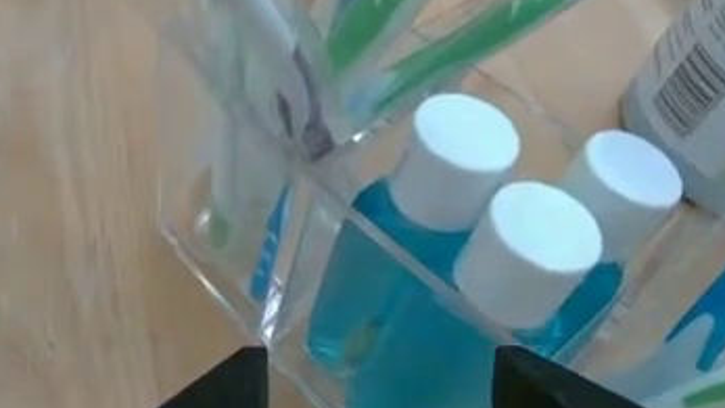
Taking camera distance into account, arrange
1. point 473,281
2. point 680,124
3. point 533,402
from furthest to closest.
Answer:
1. point 680,124
2. point 473,281
3. point 533,402

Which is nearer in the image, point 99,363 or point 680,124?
point 99,363

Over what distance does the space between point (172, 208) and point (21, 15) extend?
0.114m

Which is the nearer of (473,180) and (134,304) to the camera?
(473,180)

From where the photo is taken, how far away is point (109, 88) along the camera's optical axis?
25.4 centimetres

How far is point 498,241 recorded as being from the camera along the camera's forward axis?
0.126 metres

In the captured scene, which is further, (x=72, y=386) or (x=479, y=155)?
(x=72, y=386)

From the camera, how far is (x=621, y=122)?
1.063 feet

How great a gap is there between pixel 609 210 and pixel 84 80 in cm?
19.7

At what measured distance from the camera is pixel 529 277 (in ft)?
0.412

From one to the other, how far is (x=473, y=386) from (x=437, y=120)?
0.194 feet

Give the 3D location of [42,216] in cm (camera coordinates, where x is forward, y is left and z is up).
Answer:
(21.0, 10.2, -0.4)

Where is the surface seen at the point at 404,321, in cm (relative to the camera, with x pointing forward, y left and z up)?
(14.7, -0.9, -2.6)

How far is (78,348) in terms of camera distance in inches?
7.24

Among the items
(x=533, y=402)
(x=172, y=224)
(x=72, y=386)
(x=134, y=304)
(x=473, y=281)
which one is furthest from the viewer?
(x=172, y=224)

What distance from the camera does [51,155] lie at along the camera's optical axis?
0.226m

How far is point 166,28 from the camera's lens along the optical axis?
0.284 m

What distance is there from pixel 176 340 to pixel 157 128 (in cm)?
8.8

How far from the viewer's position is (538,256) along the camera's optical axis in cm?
12.4

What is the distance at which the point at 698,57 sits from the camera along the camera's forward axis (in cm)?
27.9

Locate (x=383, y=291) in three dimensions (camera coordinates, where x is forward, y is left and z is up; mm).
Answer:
(149, -4, -19)

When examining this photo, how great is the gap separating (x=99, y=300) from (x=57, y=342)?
0.057ft

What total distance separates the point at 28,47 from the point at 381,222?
0.184 metres
